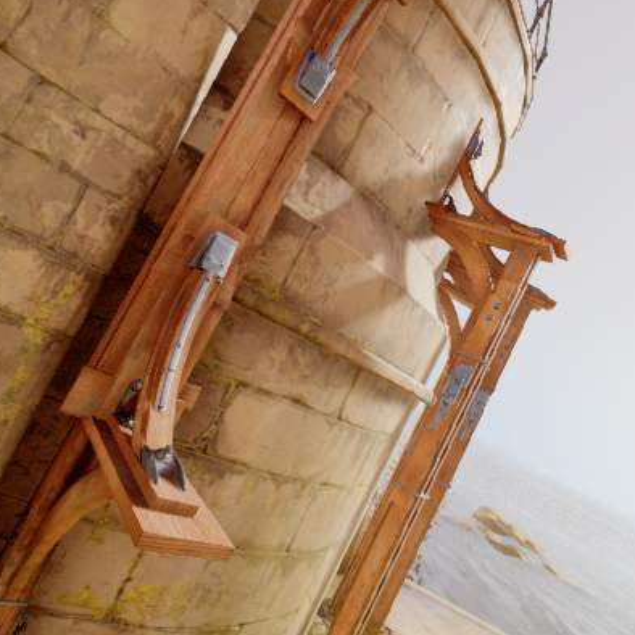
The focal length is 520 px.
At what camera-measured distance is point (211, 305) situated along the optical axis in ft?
9.96

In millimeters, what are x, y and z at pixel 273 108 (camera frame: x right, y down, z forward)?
(-229, -1180, 2991)

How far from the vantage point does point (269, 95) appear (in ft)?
9.73

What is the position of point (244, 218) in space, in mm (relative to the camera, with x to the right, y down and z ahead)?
(-397, -565, 3031)

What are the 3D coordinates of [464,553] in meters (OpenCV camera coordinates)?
(7.45, 11.77, 24.78)

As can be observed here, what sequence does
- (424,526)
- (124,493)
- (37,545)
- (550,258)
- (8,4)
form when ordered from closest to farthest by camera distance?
(124,493) → (8,4) → (37,545) → (550,258) → (424,526)

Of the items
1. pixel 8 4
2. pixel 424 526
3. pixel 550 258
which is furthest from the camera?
pixel 424 526

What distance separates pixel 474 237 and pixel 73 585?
4.17 meters

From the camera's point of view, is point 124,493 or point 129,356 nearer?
point 124,493

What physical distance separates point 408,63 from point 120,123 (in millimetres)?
2485

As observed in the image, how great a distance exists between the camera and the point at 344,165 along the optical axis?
4.22 m

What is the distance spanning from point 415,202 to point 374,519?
15.5 ft

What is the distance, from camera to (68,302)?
3.01 m

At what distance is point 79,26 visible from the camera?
292cm

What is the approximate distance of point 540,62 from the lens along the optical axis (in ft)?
21.2

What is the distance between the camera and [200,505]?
227 centimetres

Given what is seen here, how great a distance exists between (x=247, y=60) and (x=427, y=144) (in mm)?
1709

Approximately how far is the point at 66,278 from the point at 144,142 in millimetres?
890

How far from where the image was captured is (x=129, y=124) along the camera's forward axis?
3.10 m

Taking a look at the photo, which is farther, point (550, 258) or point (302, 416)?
point (550, 258)

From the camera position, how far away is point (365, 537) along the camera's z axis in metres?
7.35

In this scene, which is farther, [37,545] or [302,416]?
[302,416]

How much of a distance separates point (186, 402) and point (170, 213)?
122 centimetres
